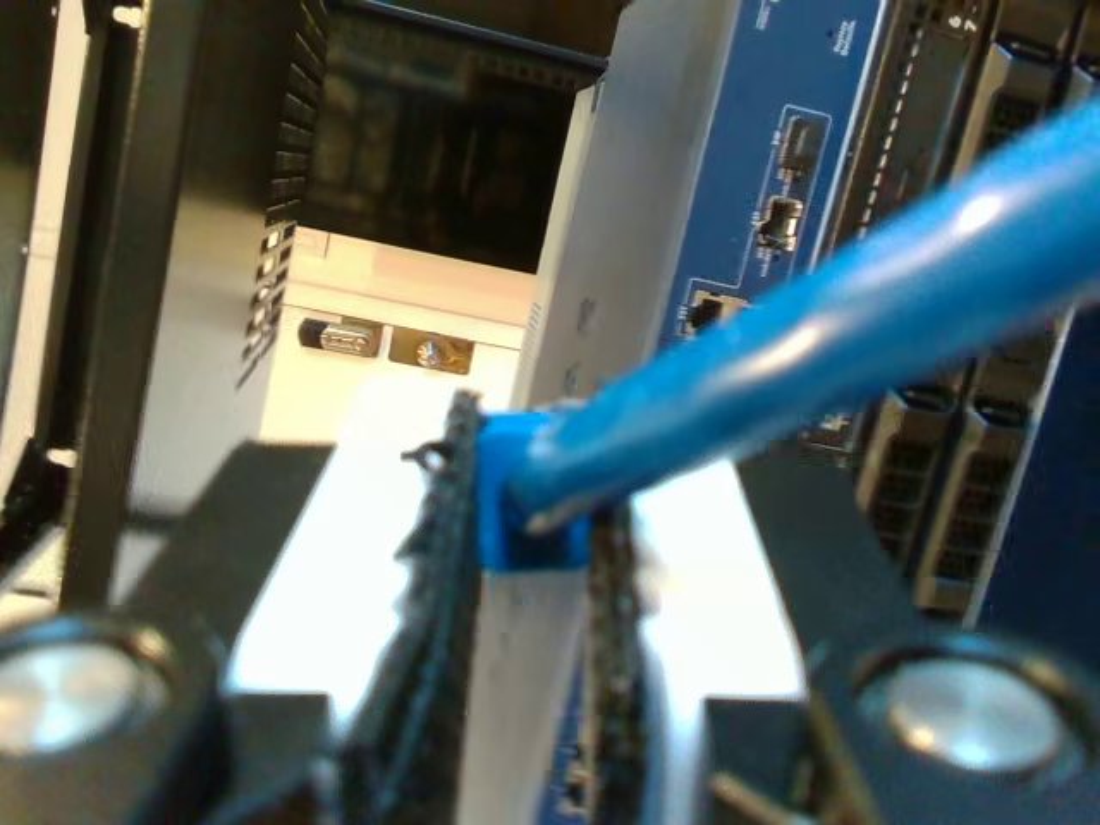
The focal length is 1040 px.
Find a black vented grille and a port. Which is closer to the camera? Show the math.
Black vented grille: at (306, 69), depth ≈ 55.4 cm
Port: at (777, 232), depth ≈ 33.2 cm
Comparison: 33.2 < 55.4
Closer: port
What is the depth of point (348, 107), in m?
2.381
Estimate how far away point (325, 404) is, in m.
2.566
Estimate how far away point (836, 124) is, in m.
0.325
